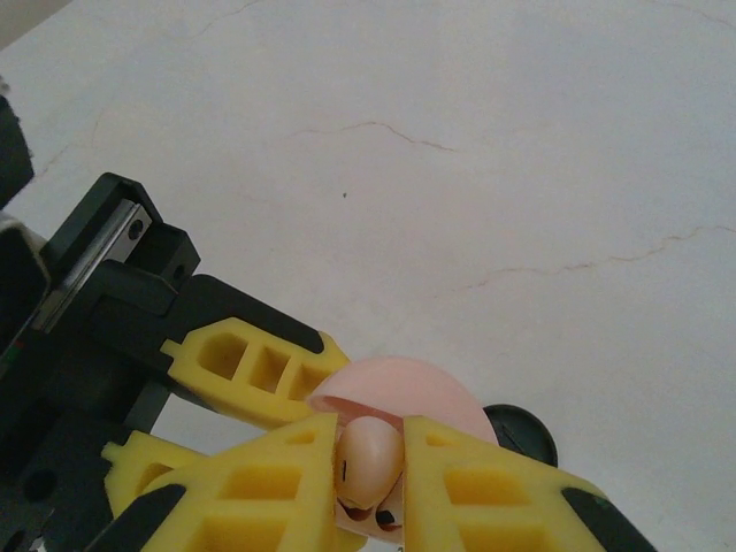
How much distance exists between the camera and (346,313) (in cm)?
28.7

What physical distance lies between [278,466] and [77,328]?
0.073 metres

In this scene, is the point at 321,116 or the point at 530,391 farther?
the point at 321,116

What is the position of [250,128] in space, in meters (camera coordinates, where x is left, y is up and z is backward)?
(0.094, 0.121, -0.371)

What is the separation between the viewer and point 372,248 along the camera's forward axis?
0.999 ft

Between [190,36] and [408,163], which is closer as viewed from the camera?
[408,163]

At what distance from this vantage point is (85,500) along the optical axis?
3.87 inches

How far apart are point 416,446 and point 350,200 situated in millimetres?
262

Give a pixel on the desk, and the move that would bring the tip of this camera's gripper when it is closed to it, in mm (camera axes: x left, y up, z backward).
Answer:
(484,161), offset (-85, 115, -228)

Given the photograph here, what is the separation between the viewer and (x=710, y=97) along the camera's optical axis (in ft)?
1.042

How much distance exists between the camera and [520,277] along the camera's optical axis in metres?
0.280

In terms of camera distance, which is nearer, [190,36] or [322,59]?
[322,59]

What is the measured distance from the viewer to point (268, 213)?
0.330m

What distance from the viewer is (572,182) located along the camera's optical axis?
0.304 meters

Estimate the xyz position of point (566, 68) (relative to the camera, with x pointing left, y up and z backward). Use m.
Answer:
(-0.158, 0.161, -0.348)

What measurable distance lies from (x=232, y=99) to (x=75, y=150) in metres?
0.146

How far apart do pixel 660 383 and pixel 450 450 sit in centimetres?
22.5

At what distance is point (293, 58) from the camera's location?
1.316ft

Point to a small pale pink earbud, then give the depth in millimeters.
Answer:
(368, 460), 83 millimeters
